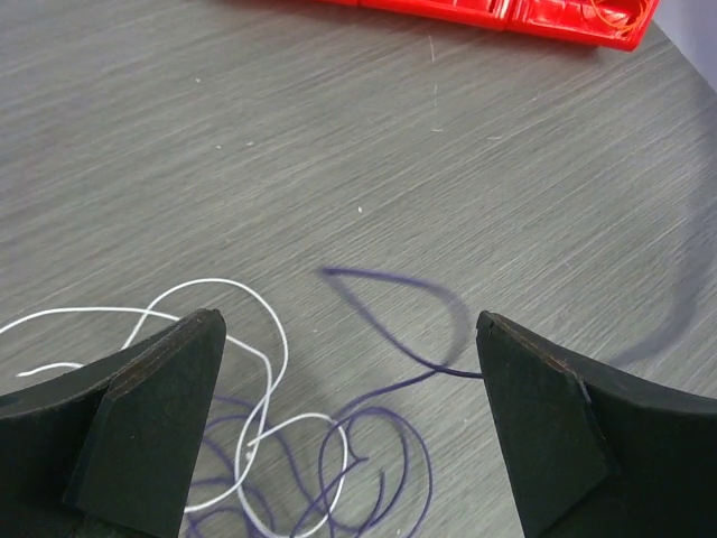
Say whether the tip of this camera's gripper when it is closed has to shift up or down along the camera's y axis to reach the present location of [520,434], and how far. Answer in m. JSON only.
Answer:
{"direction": "down", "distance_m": 0.024}

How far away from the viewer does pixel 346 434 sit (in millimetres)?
265

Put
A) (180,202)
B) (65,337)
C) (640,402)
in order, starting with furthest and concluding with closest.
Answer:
(180,202)
(65,337)
(640,402)

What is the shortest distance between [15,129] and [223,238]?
0.503ft

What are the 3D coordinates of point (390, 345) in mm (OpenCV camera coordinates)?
(20, 48, 285)

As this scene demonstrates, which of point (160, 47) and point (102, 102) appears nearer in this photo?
point (102, 102)

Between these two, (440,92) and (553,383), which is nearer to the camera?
(553,383)

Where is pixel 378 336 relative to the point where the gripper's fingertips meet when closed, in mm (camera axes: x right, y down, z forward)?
(15, 24, 136)

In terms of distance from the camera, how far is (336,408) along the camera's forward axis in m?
0.268

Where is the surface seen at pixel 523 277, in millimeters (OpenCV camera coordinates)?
(119, 4, 318)

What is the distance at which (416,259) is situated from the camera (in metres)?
0.307

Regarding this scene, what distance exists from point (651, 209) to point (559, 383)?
0.341 meters

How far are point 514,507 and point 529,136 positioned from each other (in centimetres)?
27.4

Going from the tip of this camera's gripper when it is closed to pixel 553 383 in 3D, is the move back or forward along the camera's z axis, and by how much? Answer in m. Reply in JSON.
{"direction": "back", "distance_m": 0.056}

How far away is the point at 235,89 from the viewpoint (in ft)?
1.055

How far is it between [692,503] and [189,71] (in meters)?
0.358

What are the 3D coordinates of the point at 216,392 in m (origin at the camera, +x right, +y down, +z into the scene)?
(-0.084, 0.072, 0.259)

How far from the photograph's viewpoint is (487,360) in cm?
13.8

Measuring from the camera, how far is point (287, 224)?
0.297 meters

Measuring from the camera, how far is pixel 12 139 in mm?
281

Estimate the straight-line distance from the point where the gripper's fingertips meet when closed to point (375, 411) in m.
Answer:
0.140

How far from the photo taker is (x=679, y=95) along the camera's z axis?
0.403m

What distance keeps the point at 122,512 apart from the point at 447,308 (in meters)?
0.240

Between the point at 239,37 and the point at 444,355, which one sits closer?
the point at 444,355

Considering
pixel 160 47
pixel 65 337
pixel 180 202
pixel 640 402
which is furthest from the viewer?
pixel 160 47

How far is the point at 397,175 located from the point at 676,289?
23.5cm

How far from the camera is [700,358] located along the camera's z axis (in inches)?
12.75
